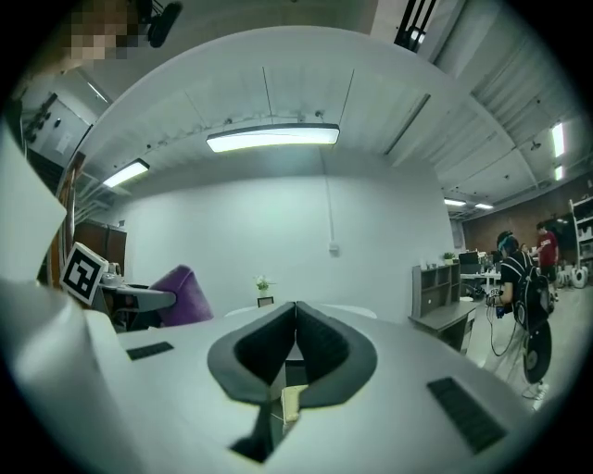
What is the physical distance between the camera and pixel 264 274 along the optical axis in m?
1.41

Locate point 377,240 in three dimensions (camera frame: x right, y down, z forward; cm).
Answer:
(91.8, 5.7, 142.9)

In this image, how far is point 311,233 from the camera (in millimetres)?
1471

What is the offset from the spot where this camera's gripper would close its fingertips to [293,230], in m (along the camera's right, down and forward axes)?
(-0.012, -0.097, 1.378)

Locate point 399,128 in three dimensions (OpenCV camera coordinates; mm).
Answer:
(1213, -1241, 1157)

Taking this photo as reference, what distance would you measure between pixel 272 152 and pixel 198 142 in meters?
0.97

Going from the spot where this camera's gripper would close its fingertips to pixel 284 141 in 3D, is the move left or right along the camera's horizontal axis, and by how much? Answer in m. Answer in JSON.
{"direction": "left", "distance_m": 0.084}

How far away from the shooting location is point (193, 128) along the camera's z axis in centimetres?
112.1

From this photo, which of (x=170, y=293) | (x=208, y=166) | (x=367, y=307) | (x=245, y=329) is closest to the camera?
(x=245, y=329)

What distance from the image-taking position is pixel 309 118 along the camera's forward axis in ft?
3.87

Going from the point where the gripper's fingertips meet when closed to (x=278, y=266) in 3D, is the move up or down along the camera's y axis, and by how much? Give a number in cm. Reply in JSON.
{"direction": "down", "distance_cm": 26.9}

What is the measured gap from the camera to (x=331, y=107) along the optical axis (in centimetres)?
104.9

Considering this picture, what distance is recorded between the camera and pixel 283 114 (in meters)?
1.13

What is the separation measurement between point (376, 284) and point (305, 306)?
159.8 centimetres

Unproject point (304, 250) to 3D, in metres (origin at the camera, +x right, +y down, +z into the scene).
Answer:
(0.096, 0.159, 1.443)

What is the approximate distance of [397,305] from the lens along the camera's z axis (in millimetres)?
1292

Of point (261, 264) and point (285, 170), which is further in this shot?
point (285, 170)

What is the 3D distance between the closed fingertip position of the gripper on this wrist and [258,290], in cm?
143.5

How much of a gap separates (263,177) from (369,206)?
51.50 inches

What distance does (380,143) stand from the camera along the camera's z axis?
57.60 inches

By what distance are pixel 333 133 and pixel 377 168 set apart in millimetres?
955

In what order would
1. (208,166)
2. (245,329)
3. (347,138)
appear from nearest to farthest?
(245,329), (347,138), (208,166)

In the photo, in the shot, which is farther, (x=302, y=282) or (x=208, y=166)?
(x=208, y=166)

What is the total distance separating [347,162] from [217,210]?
1747mm

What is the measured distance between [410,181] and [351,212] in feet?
3.57

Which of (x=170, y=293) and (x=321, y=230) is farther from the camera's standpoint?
(x=321, y=230)

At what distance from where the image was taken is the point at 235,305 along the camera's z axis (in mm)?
1366
